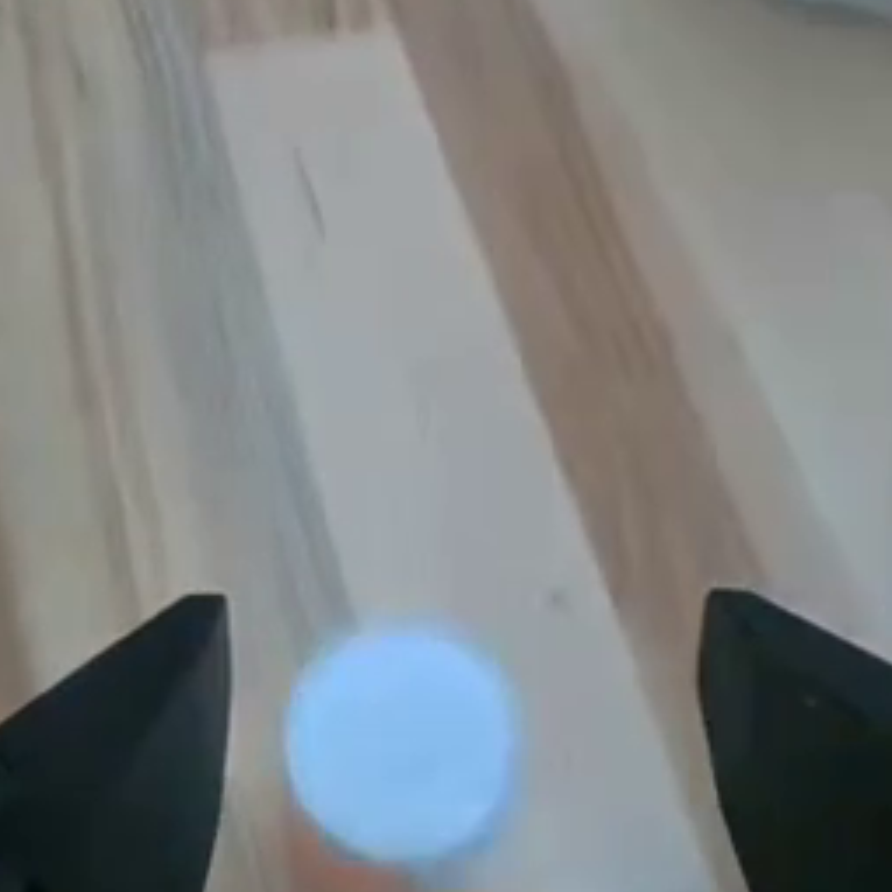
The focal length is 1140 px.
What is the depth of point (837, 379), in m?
0.221
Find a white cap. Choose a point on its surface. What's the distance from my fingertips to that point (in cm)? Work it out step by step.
Where the fingertips would meet: at (439, 626), depth ≈ 10.9 cm
White cap: at (407, 711), depth ≈ 11.9 cm
Forward = object depth - fingertip depth = 11.9 - 10.9 = 1.0 cm
Right of the fingertips ≈ -0.2 cm
Down from the fingertips ≈ 1.1 cm
Distance = sqrt(forward^2 + right^2 + down^2) = sqrt(1.0^2 + (-0.2)^2 + 1.1^2) = 1.5 cm
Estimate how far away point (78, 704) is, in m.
0.080
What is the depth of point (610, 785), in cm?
18.2
